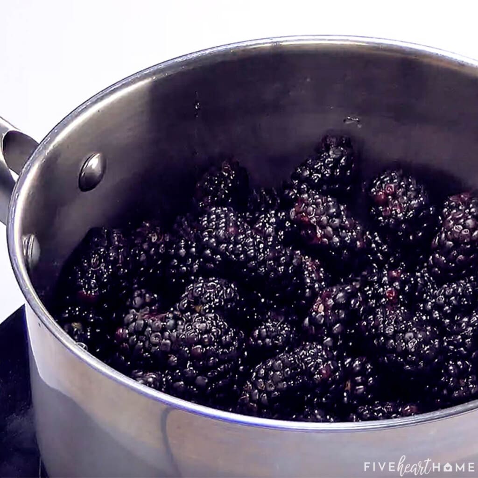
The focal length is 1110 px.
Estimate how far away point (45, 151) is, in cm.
32.4
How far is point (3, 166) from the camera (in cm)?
32.8
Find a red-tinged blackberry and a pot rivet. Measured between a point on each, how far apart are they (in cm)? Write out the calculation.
Red-tinged blackberry: pixel (290, 382), depth ~ 31.9 cm
Pot rivet: pixel (92, 172), depth ~ 34.9 cm
Difference in the image plane ~ 8.7 cm
Depth difference = 34.9 - 31.9 = 3.0 cm
Straight-line distance = sqrt(difference in the image plane**2 + depth difference**2) = sqrt(8.7**2 + 3.0**2) = 9.2 cm
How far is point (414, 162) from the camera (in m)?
0.380
